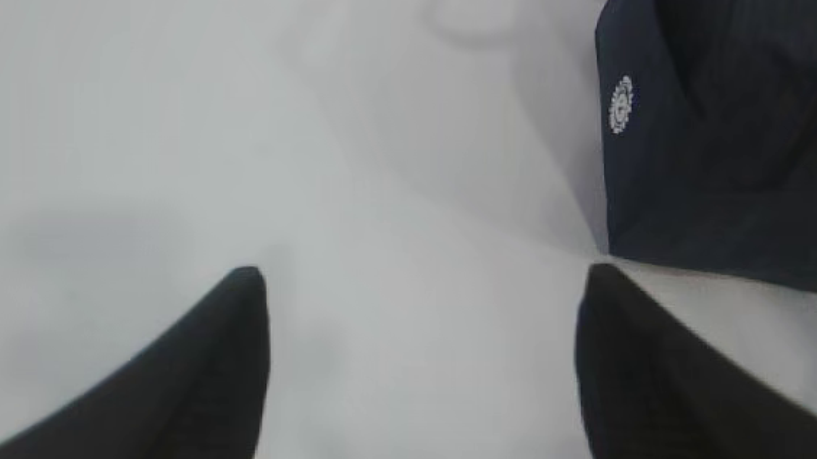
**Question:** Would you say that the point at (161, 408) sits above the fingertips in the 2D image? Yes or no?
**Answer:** No.

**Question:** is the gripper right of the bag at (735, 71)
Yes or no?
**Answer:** No.

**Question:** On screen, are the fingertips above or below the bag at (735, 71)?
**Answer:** Below.

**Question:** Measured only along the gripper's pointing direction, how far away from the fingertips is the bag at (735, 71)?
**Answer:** 15.2 centimetres.

